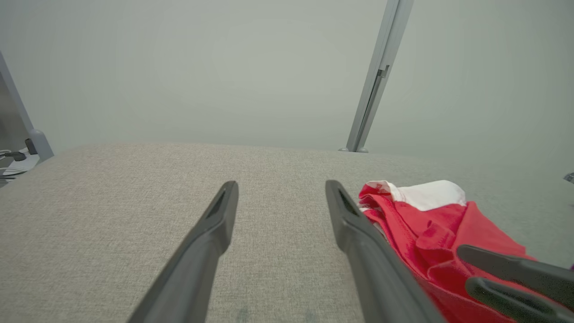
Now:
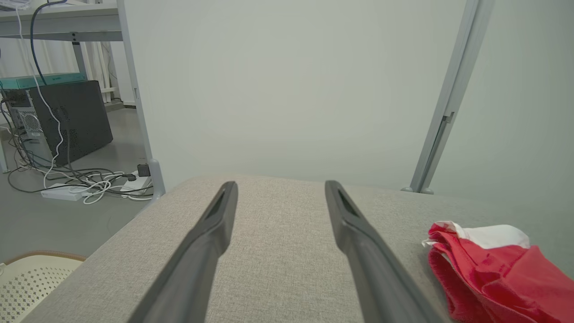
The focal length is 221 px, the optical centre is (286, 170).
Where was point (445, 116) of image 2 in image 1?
[380, 70]
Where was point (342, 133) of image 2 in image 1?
[274, 89]
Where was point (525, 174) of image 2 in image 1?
[449, 130]
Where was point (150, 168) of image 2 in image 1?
[34, 141]
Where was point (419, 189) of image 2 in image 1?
[354, 149]
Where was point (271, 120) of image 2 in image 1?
[184, 71]
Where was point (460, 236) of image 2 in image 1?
[395, 198]
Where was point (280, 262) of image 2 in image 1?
[161, 259]
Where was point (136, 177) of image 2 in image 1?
[26, 156]
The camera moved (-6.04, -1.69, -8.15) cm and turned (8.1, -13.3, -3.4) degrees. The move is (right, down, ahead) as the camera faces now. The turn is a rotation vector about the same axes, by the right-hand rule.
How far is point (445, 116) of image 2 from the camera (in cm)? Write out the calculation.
In image 1: (380, 70)
Lens distortion: small
Without the rotation = (380, 70) rotated by (-8.1, 13.3, 3.4) degrees = (447, 102)
Disparity in y = 102 - 116 = -14 px
Pixels from centre = 102 - 170 = -68 px
Depth = (focal length × move down - pixels from centre × move ahead) / disparity = (221 × (-1.69) - (-68) × (-8.15)) / (-14) = (-373.49 - 554.2) / (-14) = -927.69 / (-14) = 66.3 cm
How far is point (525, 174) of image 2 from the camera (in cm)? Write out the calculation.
In image 1: (449, 130)
Lens distortion: too large to triangulate
Depth by eye ≈ 68.6 cm
